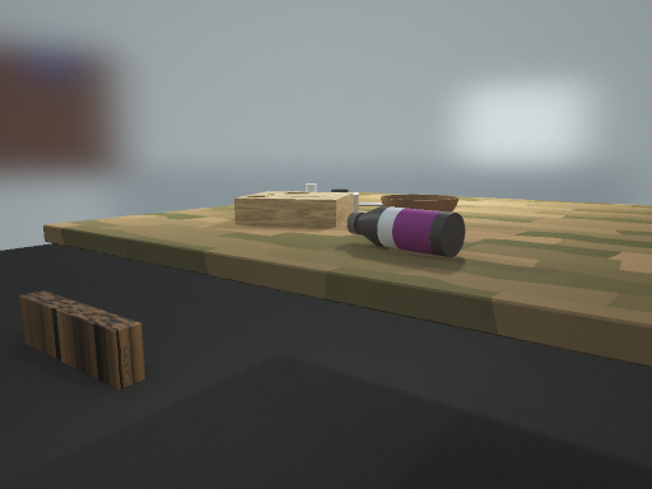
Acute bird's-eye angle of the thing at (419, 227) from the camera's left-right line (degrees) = 46
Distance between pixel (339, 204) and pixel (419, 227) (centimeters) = 28
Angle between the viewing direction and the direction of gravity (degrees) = 80
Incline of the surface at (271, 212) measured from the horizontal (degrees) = 90
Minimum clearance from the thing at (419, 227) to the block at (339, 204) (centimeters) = 13
